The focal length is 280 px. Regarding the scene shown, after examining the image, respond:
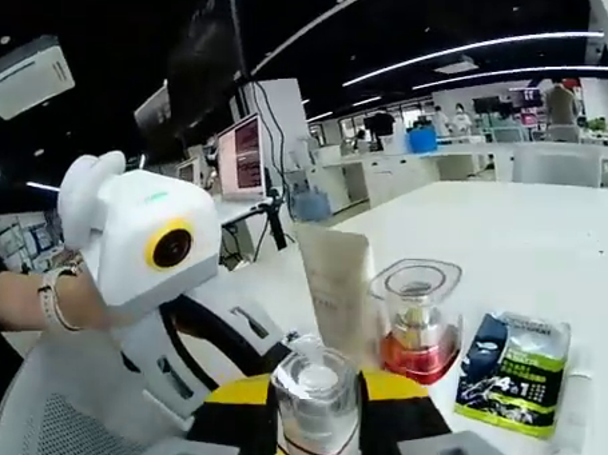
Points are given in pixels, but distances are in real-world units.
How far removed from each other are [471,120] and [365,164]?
3.077m

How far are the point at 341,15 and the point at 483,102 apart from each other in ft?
10.544

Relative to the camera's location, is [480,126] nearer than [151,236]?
No

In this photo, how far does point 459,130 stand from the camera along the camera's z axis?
4.644 m

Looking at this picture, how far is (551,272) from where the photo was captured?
304 mm

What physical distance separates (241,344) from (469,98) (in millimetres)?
6062

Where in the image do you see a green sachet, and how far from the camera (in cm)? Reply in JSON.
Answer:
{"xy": [512, 372], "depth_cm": 18.6}

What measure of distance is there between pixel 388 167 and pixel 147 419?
300.7 cm

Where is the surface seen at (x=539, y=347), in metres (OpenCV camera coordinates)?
(0.245, 0.121, 0.197)

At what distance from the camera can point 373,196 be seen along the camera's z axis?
3.246 metres

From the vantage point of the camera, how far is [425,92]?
197.35 inches

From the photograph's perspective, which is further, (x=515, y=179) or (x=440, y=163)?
(x=440, y=163)

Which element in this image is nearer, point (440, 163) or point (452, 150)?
point (452, 150)

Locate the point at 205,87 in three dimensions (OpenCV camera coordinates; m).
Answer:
(-0.268, -0.381, 0.662)

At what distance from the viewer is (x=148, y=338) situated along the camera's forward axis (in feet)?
0.411

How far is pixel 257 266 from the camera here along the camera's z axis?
26.28 inches

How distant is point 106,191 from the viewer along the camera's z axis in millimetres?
113

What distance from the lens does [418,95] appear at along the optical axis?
5.088 meters
